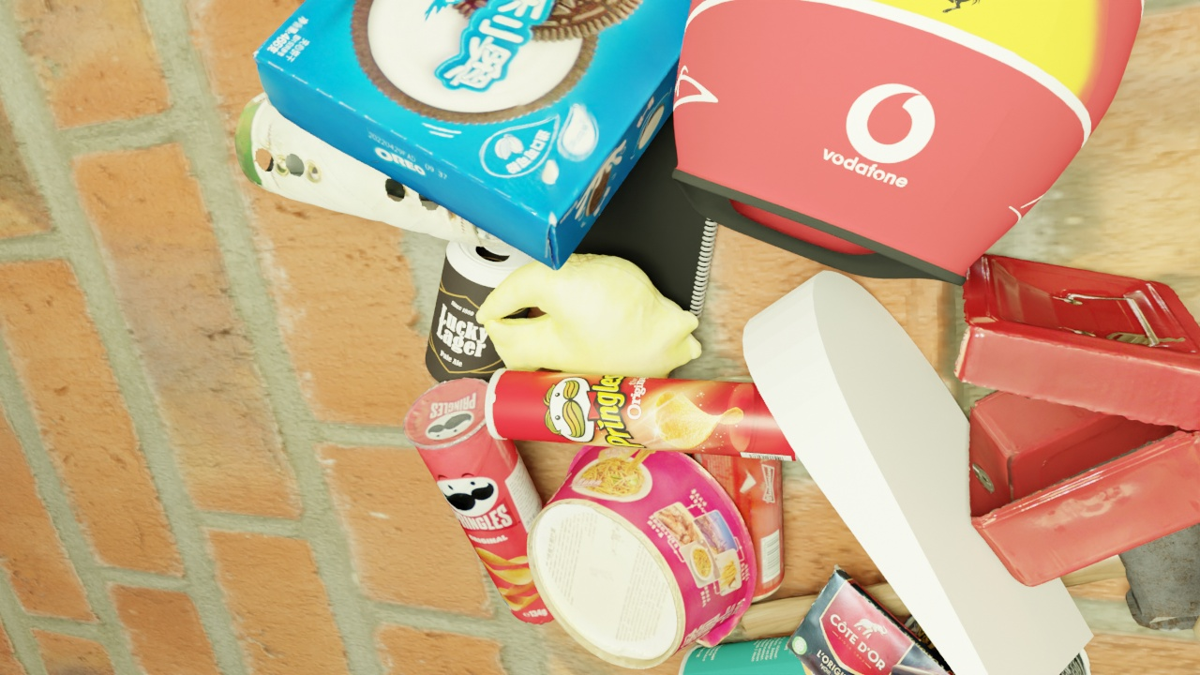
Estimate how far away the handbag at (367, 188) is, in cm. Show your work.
Endpoints: (254, 97), (504, 251)
Physical size ≈ 20.6 cm
Apparent size = √((504 − 254)² + (251 − 97)²) = 294 px
Focal length ≈ 860 px
Depth = focal length × physical size / apparent size = 860 × 20.6 / 294 = 60.3 cm
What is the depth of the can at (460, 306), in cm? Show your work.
Endpoints: (484, 247), (457, 378)
Physical size ≈ 10.5 cm
Apparent size = √((484 − 457)² + (378 − 247)²) = 134 px
Depth = focal length × physical size / apparent size = 860 × 10.5 / 134 = 67.4 cm
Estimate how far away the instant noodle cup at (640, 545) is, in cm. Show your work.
Endpoints: (528, 558), (756, 558)
Physical size ≈ 17.1 cm
Apparent size = 756 − 528 = 228 px
Depth = focal length × physical size / apparent size = 860 × 17.1 / 228 = 64.5 cm
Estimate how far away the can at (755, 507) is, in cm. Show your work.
Endpoints: (709, 454), (766, 598)
Physical size ≈ 11.8 cm
Apparent size = √((766 − 709)² + (598 − 454)²) = 155 px
Depth = focal length × physical size / apparent size = 860 × 11.8 / 155 = 65.5 cm
